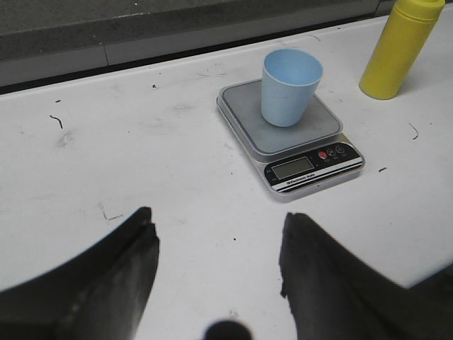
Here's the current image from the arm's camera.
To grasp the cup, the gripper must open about 0.065 m.
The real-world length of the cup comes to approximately 0.100 m.
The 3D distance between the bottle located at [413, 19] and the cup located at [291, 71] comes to 0.188 m.
